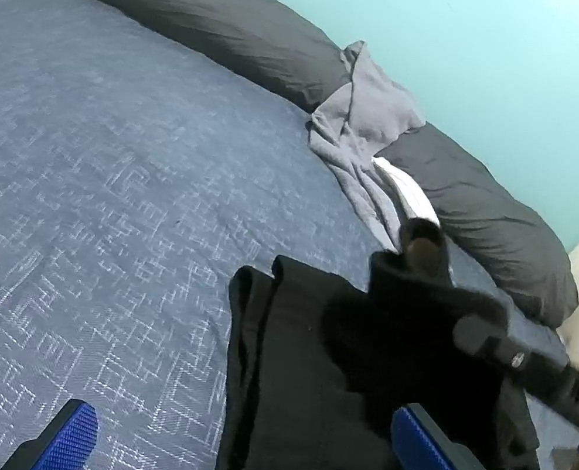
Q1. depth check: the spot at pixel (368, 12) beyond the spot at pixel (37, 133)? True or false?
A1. True.

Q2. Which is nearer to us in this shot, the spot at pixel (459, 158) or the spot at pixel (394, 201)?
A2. The spot at pixel (394, 201).

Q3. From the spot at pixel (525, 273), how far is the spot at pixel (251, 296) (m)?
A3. Approx. 1.047 m.

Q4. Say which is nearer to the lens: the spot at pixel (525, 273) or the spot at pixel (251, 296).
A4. The spot at pixel (251, 296).

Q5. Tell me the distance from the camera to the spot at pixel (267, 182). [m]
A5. Approx. 0.447 m.

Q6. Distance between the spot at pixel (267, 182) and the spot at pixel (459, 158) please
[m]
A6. Approx. 0.779 m.

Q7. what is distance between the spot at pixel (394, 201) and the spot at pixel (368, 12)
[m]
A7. Approx. 0.675 m.

